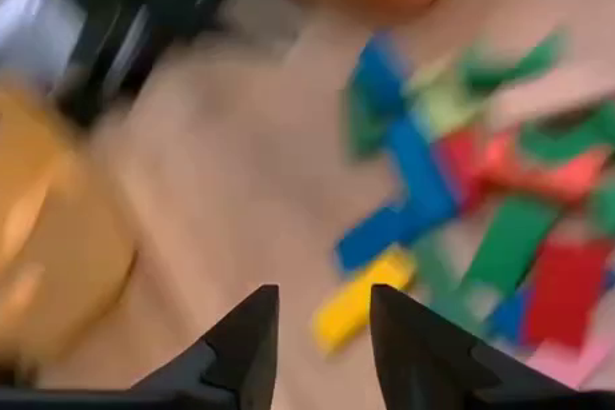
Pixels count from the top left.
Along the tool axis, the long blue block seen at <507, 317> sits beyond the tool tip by 11.5 cm.
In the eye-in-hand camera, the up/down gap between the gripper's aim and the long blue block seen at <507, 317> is 7.9 cm down.
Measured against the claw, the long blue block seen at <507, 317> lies right.
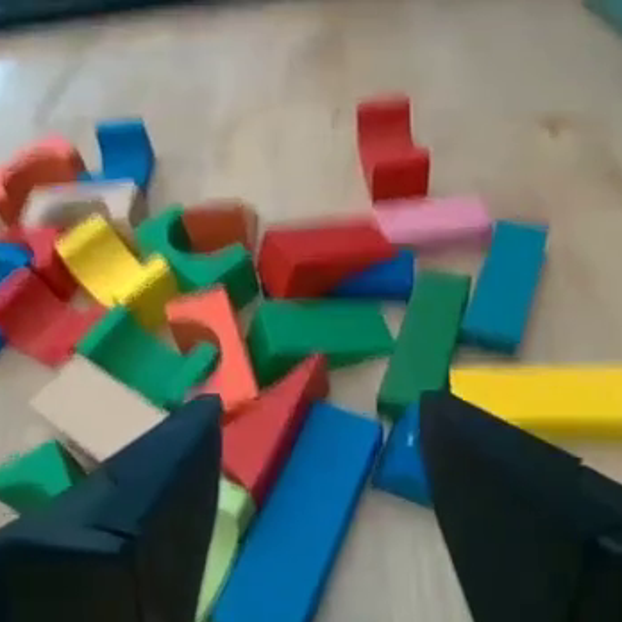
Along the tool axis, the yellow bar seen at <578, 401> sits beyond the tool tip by 10.0 cm.
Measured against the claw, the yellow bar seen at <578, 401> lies right.
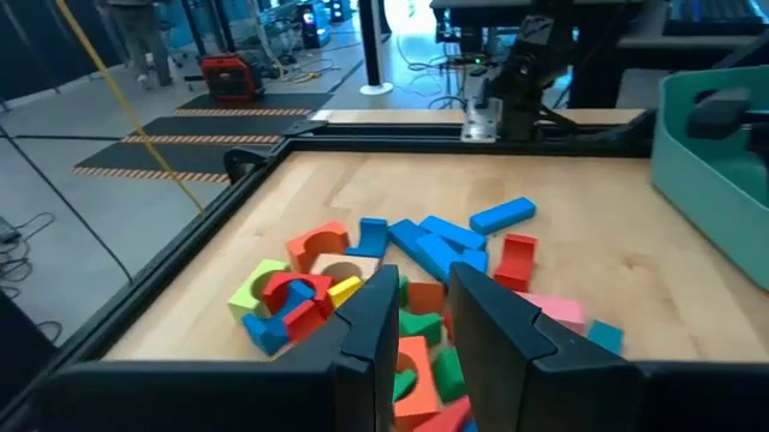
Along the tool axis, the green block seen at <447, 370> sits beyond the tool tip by 13.0 cm.
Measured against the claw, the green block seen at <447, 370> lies right.
